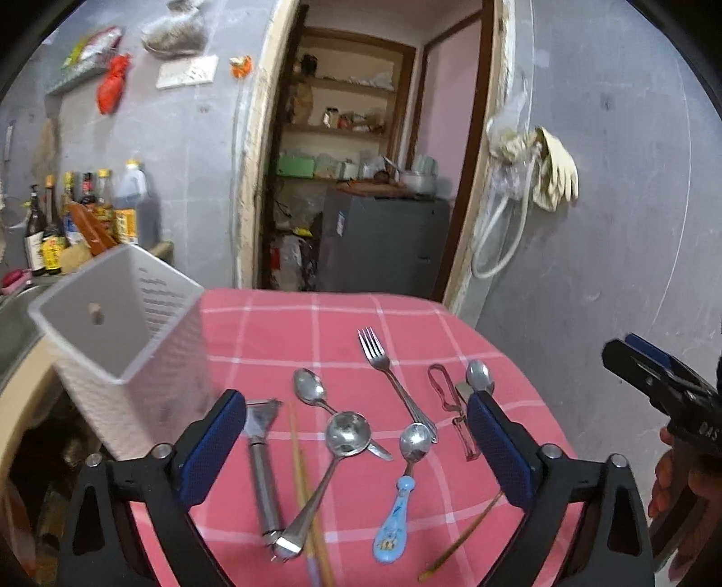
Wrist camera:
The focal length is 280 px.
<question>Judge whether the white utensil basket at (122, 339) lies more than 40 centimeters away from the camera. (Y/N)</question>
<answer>N</answer>
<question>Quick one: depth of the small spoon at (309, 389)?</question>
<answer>28.8 centimeters</answer>
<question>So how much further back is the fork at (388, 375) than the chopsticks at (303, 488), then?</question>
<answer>14.4 centimeters</answer>
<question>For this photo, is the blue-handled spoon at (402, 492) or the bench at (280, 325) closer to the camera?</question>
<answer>the blue-handled spoon</answer>
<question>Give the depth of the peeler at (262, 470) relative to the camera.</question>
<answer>19.5 centimeters</answer>
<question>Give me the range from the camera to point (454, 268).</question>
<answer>94.2 centimeters</answer>
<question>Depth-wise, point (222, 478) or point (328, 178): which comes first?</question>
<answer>point (222, 478)</answer>
